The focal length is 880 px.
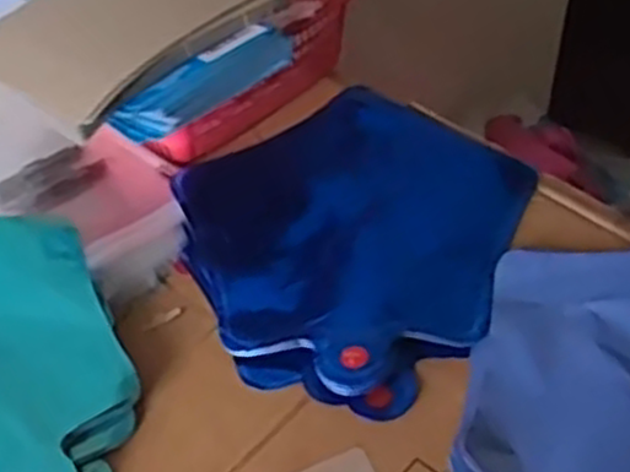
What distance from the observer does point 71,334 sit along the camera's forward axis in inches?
21.61

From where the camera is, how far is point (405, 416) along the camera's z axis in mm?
514

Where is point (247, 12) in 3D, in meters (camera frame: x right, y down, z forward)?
(-0.039, -0.142, 0.604)

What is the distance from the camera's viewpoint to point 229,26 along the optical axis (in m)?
0.595

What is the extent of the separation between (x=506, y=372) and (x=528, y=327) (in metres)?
0.039

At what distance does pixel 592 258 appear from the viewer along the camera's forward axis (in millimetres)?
568

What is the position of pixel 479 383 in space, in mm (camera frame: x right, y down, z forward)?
(100, 88, 510)

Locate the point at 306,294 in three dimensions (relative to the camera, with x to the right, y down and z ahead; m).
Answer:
(-0.003, 0.038, 0.553)

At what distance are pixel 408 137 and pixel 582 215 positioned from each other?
146 millimetres

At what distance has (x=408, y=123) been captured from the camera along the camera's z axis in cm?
69.4

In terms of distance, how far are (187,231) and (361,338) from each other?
0.163 metres

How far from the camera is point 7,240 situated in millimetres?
612

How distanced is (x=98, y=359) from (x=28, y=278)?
0.088 m

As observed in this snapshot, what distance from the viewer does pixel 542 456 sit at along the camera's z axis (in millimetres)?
475

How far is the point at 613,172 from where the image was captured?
3.813ft

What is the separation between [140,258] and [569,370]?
299mm

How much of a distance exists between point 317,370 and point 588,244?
0.223 meters

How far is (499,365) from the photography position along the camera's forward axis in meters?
0.518
